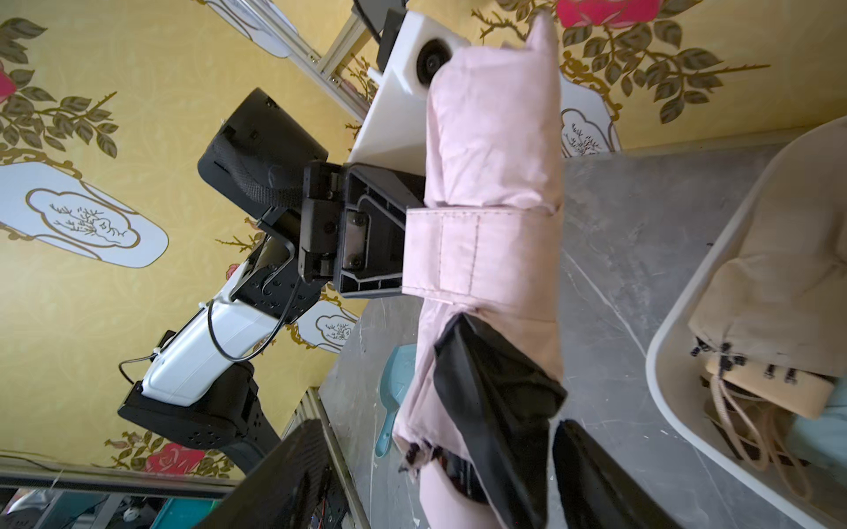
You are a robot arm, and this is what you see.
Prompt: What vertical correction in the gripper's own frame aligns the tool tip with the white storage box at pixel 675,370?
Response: 83 millimeters down

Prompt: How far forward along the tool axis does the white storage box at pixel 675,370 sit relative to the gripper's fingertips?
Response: about 113 millimeters

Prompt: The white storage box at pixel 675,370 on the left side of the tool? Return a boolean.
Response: false

